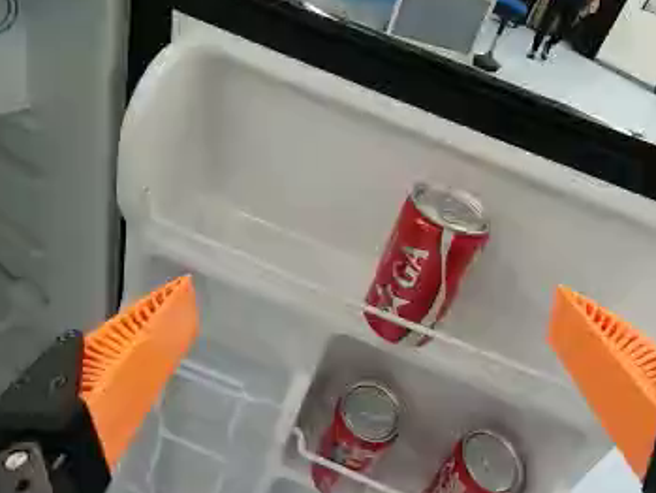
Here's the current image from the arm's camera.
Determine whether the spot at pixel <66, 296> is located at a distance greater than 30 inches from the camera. No.
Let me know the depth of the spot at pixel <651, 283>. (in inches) Estimated at 11.1 inches.
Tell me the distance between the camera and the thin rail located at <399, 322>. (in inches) 11.5 inches from the camera.
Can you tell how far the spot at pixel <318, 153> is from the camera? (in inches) Its depth is about 12.4 inches.
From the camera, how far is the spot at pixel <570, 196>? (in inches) I'd estimate 10.7 inches.
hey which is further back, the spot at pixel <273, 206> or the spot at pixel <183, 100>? It would be the spot at pixel <273, 206>.
